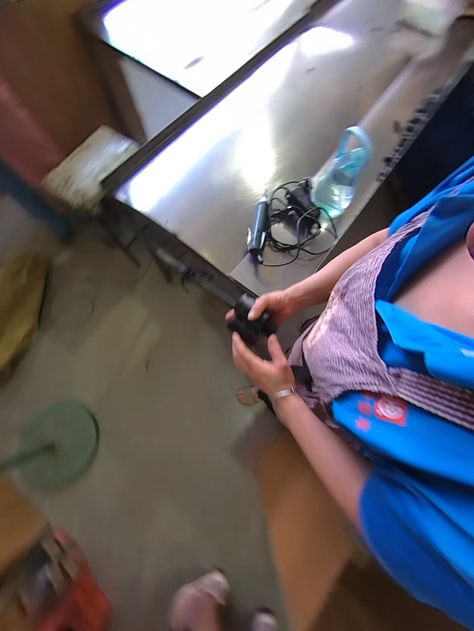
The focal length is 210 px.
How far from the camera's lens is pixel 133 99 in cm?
114.5

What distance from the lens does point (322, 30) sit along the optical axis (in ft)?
3.83

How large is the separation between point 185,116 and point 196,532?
2036 millimetres

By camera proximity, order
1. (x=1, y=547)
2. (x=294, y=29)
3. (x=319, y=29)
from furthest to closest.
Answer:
1. (x=319, y=29)
2. (x=294, y=29)
3. (x=1, y=547)

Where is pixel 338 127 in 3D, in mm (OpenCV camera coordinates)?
(479, -887, 990)

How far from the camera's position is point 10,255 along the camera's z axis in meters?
1.25

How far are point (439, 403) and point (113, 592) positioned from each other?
5.596 feet

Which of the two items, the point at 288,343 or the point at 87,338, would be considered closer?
the point at 288,343

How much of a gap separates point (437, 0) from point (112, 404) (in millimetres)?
3061

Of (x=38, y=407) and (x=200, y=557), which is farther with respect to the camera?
(x=38, y=407)

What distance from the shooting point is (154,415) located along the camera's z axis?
160.0 cm

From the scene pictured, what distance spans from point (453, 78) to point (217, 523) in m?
2.53

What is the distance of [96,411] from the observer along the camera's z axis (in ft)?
4.74

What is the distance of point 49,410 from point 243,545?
139.1 cm

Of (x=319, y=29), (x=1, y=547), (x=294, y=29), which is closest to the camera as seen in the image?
(x=1, y=547)

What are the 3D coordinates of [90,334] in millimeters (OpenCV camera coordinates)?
(-1018, 131, 1466)

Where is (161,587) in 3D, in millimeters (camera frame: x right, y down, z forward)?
(-369, 1328, 1028)

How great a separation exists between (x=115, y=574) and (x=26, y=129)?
2.07m

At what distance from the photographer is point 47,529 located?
41.51 inches

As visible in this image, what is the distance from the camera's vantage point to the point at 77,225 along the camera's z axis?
127.7cm

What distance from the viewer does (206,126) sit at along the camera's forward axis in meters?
0.89

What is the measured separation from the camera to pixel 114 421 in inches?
58.00
